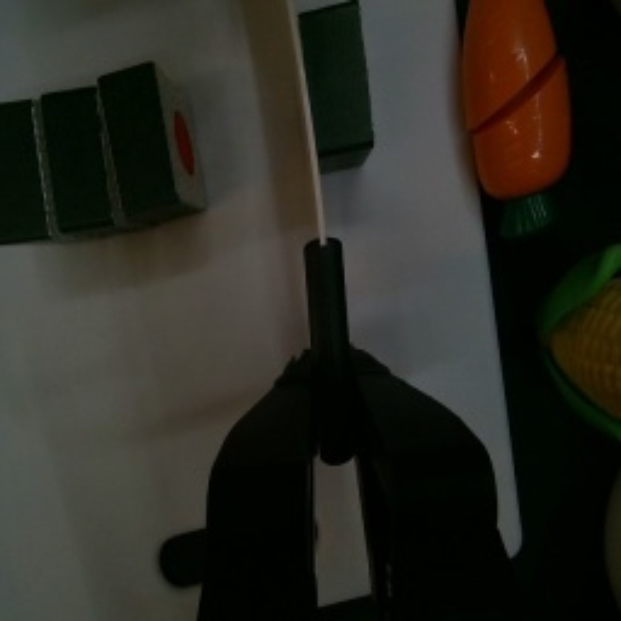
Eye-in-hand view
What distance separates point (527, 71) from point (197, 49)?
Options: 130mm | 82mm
130mm
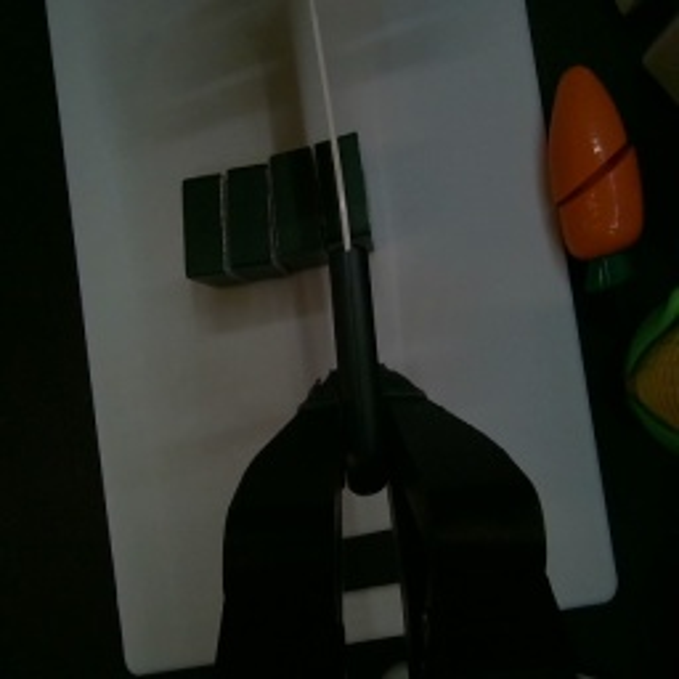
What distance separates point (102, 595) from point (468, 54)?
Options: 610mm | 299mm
299mm
